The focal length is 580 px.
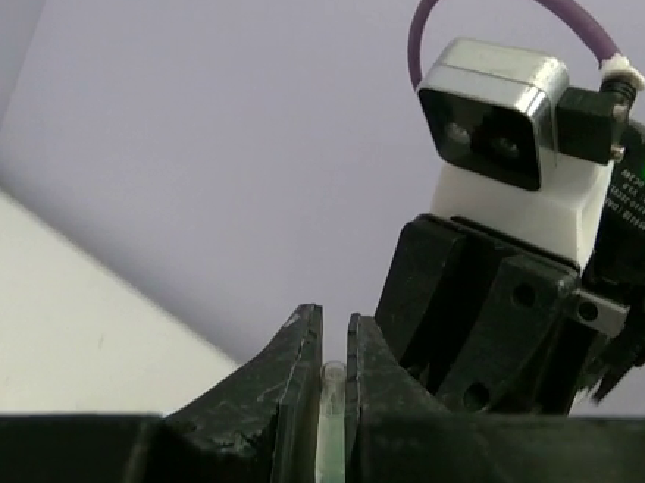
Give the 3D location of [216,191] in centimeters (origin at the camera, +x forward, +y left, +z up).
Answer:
(80.9, 14.4, 6.8)

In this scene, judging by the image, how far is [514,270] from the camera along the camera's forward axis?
0.559 ft

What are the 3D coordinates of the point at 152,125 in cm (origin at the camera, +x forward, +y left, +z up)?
(81.8, 23.4, 16.0)

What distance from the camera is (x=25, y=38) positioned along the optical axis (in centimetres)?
83.8

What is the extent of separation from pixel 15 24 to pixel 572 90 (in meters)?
0.84

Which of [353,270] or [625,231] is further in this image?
[353,270]

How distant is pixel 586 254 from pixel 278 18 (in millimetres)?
629

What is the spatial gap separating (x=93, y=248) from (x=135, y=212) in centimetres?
10.0

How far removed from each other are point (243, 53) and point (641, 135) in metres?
0.61

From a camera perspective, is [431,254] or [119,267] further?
[119,267]

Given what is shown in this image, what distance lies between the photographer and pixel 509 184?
190 mm

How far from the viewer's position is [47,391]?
0.59 meters

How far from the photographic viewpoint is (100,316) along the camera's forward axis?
2.394 feet

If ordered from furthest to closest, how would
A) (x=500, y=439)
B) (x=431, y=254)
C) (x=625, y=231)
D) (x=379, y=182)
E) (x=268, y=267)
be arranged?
(x=268, y=267), (x=379, y=182), (x=625, y=231), (x=431, y=254), (x=500, y=439)

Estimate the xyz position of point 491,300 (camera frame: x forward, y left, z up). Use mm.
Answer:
(173, -52, -18)

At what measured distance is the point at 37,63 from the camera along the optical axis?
85.3 cm

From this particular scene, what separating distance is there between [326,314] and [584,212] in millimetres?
633

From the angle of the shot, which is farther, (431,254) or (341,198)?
(341,198)

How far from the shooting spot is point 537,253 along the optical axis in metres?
0.19

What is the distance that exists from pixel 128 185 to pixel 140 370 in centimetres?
29.3

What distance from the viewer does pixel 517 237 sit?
193 millimetres

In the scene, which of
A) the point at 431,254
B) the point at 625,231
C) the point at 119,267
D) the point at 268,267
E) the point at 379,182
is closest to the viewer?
the point at 431,254

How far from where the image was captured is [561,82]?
0.539 feet
